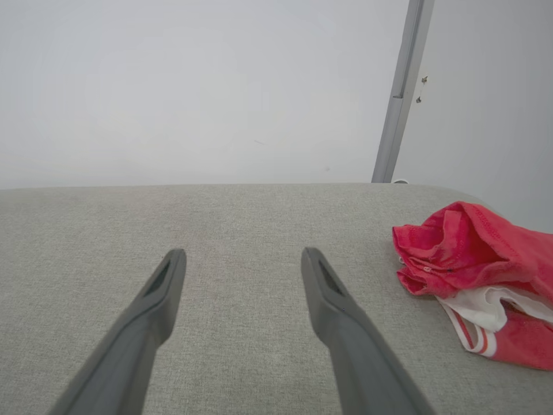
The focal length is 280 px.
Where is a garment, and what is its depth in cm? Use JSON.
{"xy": [501, 276], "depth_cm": 19.0}
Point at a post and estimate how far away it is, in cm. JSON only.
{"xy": [401, 91], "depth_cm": 54.4}
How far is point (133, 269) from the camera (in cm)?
29.7
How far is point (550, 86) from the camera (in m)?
0.515
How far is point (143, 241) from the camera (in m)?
0.335
